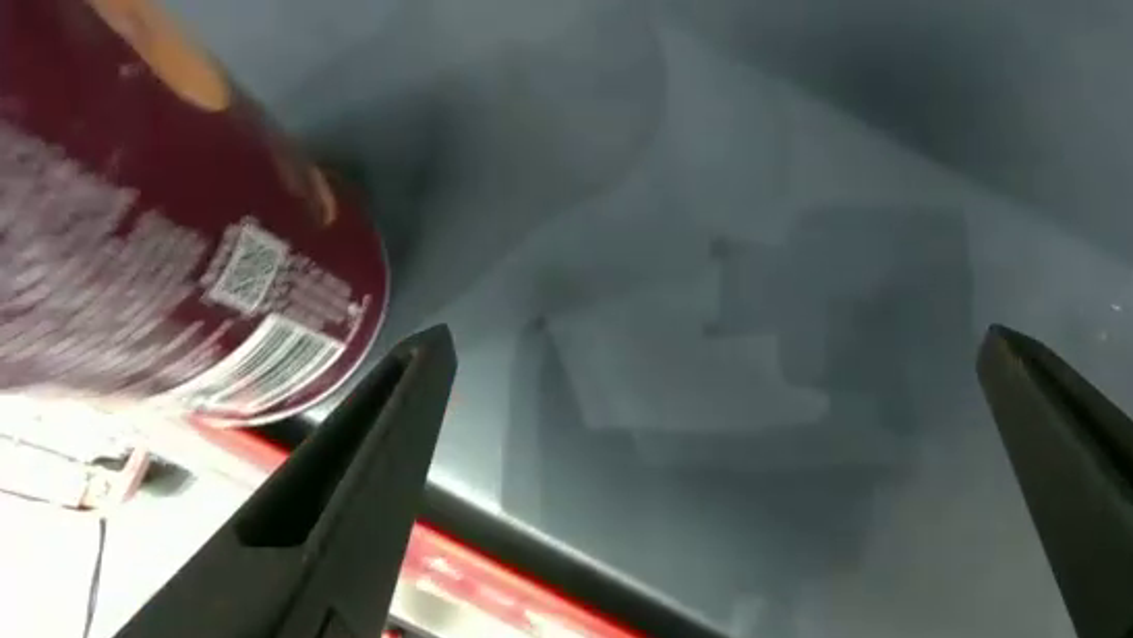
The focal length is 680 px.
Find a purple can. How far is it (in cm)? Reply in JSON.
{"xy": [168, 247], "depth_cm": 9.2}
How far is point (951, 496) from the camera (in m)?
0.172
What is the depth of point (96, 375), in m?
0.097
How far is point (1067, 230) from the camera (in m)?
0.187
